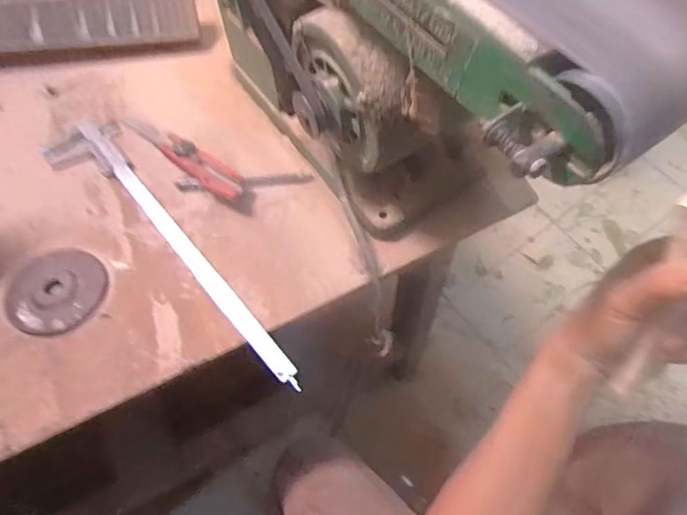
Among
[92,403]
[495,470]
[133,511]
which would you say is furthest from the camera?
[133,511]

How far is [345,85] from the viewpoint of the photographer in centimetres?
41.5

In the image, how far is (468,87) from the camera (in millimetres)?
304

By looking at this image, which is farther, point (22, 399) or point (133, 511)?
point (133, 511)

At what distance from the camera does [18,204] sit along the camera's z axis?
56.3 cm

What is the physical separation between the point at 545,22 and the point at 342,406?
0.95m

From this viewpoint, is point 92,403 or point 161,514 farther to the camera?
point 161,514

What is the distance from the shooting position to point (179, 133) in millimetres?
599

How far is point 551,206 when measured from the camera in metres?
1.39

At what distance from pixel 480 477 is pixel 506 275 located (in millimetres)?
1013

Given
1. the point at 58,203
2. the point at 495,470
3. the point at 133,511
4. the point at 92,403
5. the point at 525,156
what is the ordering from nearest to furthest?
the point at 525,156
the point at 495,470
the point at 92,403
the point at 58,203
the point at 133,511

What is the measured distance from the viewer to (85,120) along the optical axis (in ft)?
2.01

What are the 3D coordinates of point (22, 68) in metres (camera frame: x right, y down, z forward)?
(-0.386, -0.229, 0.645)

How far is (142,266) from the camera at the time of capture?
509 millimetres

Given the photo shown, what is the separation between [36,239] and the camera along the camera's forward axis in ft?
1.72

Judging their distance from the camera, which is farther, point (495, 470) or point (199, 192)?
point (199, 192)

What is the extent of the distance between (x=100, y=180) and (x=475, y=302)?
94.1 cm

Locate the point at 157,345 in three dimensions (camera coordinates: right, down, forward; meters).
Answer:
(-0.169, 0.081, 0.470)

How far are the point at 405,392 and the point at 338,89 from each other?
876 millimetres

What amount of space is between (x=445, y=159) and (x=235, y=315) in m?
0.27

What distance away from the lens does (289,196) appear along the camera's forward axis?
54.7cm

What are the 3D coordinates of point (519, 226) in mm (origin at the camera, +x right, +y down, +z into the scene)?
(498, -86, 1358)

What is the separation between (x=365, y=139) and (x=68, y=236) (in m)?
0.32
